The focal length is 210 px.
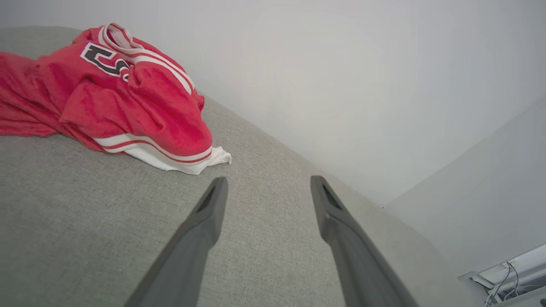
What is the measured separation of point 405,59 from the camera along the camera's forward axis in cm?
48.1

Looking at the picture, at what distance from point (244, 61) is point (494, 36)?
585 millimetres

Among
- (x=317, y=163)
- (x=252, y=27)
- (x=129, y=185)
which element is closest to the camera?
(x=129, y=185)

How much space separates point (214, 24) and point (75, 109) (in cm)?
36.7

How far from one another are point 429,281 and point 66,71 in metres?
0.600

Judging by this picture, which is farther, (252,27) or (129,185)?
(252,27)

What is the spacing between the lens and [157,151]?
20.3 cm

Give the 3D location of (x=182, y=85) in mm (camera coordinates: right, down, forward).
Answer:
(-85, -59, 200)

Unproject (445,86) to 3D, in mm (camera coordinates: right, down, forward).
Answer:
(446, -157, 519)

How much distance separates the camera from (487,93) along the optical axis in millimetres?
530

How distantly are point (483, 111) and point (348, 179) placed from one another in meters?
0.422

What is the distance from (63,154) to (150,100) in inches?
3.66

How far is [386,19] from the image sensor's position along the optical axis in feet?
1.420

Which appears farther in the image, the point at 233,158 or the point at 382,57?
the point at 382,57

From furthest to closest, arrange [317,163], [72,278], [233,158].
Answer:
[317,163]
[233,158]
[72,278]

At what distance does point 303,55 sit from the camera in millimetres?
474

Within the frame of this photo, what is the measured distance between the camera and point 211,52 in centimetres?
47.6

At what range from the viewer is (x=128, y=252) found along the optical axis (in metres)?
0.161

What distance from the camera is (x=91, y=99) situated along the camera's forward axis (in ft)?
0.565

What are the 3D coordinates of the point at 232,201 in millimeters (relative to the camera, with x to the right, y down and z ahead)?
(-46, 63, 248)

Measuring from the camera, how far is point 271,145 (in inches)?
15.57

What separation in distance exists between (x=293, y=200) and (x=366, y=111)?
14.65 inches

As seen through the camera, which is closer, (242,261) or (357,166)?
(242,261)
